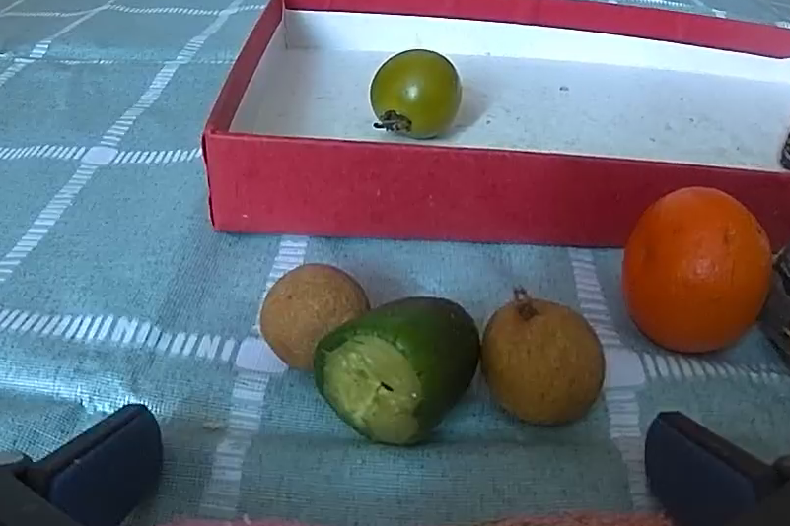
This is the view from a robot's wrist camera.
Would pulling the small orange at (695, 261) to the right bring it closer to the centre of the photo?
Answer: no
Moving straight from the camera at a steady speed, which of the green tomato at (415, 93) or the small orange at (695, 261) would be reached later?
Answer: the green tomato
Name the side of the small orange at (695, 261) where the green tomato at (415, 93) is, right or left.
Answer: left
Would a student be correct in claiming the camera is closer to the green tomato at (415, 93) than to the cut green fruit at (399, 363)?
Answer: no
